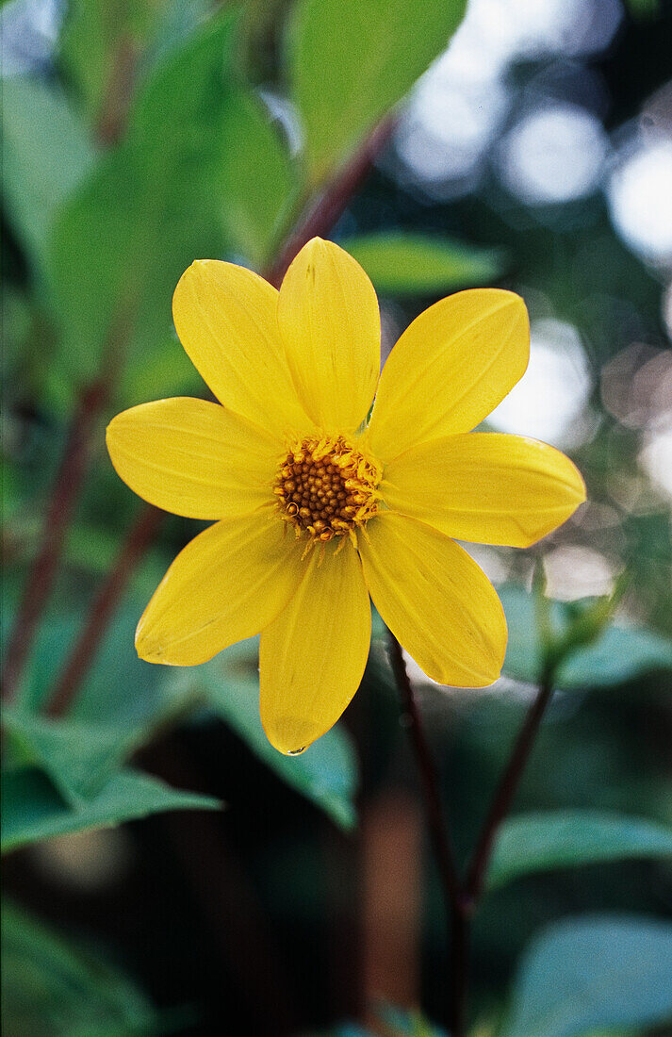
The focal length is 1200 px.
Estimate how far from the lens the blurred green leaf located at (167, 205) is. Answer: 10.4in.
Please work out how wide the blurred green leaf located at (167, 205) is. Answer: 1.7in.
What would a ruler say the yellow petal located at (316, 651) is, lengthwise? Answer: 1.3in.
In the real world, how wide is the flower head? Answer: 3.0in.
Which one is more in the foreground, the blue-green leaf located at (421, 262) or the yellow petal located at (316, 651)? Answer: The yellow petal.
